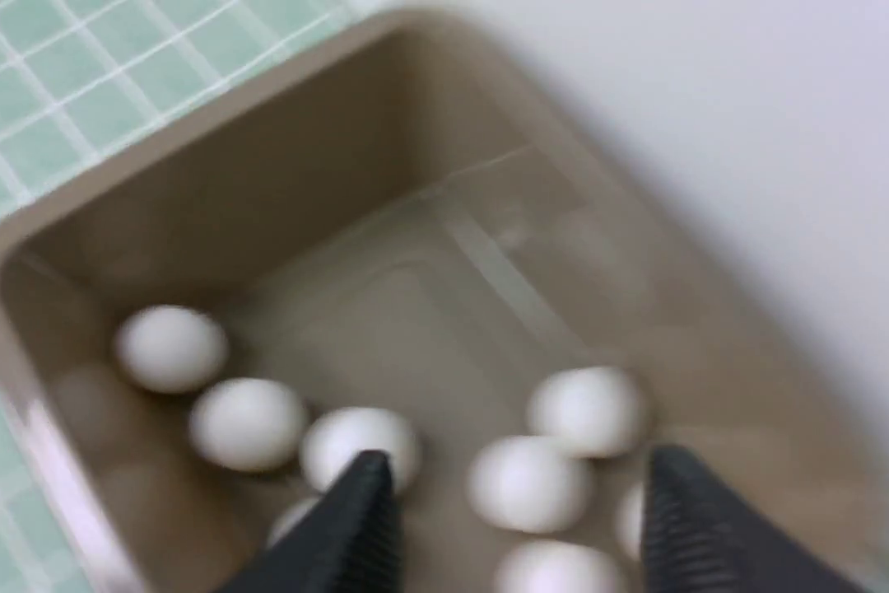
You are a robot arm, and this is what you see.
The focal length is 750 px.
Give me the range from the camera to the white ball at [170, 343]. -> 32.3 cm
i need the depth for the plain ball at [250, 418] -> 31.6 cm
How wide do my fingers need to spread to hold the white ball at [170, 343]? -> 4.8 cm
